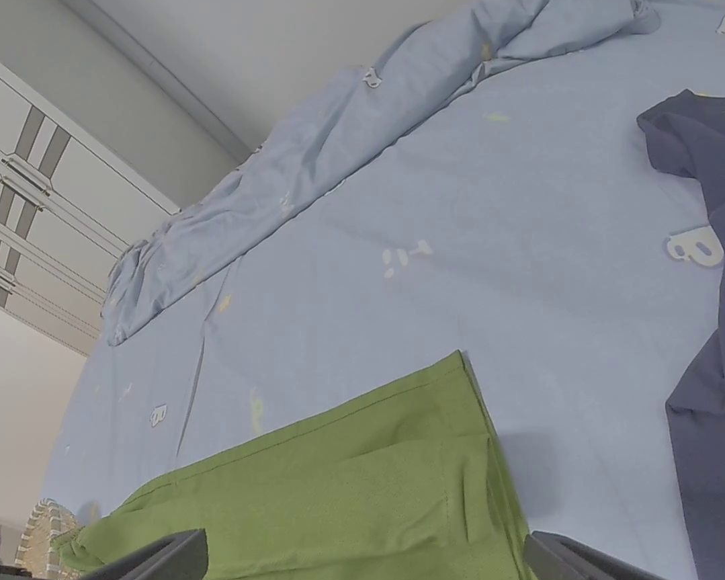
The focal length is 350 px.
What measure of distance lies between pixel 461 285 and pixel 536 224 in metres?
0.07

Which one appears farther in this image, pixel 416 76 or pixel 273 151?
pixel 273 151

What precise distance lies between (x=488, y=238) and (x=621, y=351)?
13.7 centimetres

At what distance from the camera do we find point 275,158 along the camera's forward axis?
611mm

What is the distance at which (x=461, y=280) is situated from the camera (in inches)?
10.32

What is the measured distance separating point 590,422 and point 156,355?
2.147ft

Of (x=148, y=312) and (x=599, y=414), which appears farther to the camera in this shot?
(x=148, y=312)

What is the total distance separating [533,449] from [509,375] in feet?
0.16

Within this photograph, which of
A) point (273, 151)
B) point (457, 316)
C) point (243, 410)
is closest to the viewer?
point (457, 316)

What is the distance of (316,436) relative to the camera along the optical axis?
0.24m

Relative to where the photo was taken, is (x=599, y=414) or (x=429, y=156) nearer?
(x=599, y=414)

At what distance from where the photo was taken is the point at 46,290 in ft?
4.75

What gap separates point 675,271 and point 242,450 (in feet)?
1.16

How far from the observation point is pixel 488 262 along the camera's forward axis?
25.7 cm

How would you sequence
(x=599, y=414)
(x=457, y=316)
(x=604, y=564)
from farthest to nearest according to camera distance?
(x=457, y=316) > (x=599, y=414) > (x=604, y=564)

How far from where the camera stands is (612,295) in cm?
18.6

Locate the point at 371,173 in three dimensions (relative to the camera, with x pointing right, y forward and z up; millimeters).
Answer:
(13, 473, 157)

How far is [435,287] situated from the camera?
27.4cm

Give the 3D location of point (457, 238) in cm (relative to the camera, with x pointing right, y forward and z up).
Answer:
(8.0, 29.4, 4.4)

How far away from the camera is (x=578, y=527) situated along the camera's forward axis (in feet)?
0.40

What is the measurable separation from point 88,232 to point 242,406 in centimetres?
140.1

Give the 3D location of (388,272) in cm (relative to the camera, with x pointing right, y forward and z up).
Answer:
(2.3, 31.7, 1.6)

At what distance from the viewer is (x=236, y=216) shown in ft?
2.01
